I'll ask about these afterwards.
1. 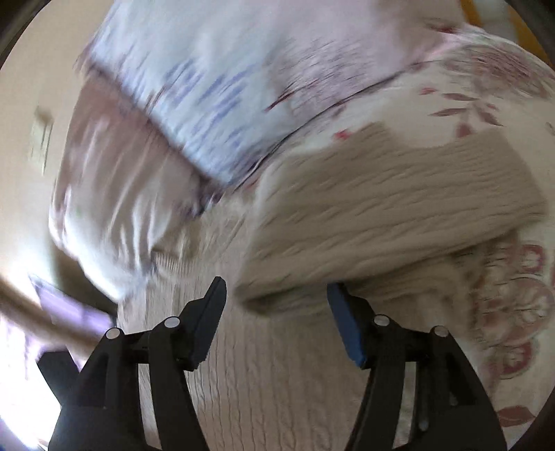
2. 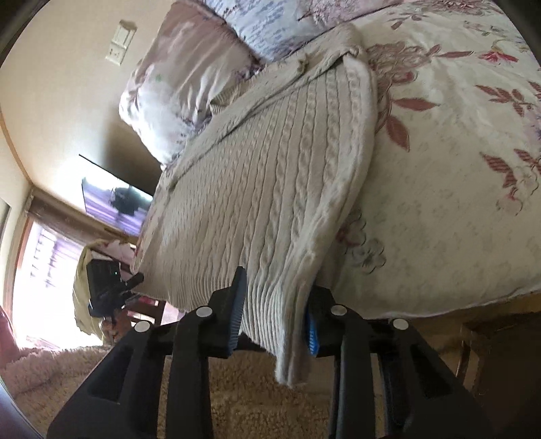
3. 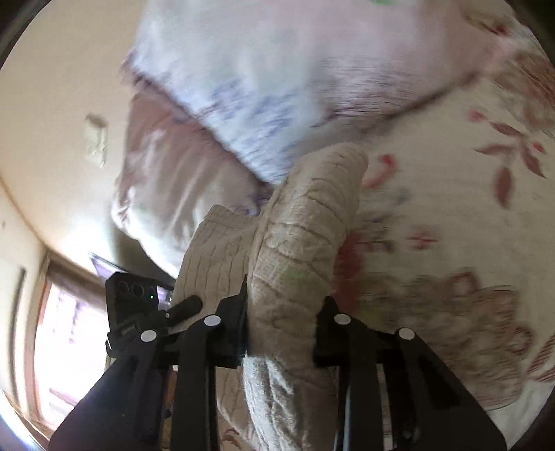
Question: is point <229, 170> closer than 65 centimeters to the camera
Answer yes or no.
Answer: yes

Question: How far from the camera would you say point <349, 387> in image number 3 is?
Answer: 4.7 centimeters

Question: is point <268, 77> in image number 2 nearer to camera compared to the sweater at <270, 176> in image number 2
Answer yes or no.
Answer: no

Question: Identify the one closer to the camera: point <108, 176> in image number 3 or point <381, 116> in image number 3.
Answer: point <381, 116> in image number 3

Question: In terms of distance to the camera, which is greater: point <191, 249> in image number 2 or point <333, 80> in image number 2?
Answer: point <191, 249> in image number 2

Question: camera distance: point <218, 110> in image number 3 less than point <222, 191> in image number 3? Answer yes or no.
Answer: yes

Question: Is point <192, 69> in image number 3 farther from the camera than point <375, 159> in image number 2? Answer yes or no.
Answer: yes

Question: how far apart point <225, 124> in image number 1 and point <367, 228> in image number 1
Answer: 21.4 centimeters

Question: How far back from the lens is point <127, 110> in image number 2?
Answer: 50.6 centimeters

